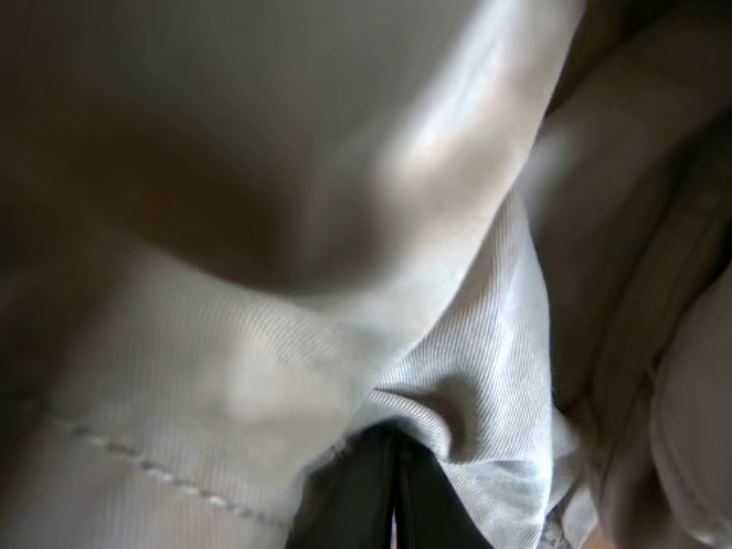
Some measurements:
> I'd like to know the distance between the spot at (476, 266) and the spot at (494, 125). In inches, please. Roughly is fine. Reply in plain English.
Straight-line distance, the spot at (476, 266) to the spot at (494, 125): 1 inch.
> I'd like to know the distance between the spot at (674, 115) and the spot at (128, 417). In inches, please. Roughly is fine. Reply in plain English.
Straight-line distance, the spot at (674, 115) to the spot at (128, 417): 5 inches.
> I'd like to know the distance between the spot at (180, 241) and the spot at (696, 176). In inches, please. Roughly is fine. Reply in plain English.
Straight-line distance, the spot at (180, 241) to the spot at (696, 176): 4 inches.
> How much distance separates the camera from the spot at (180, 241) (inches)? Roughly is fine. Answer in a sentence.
The z-distance from the camera to the spot at (180, 241) is 3 inches.
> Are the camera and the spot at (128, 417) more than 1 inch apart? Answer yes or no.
Yes.
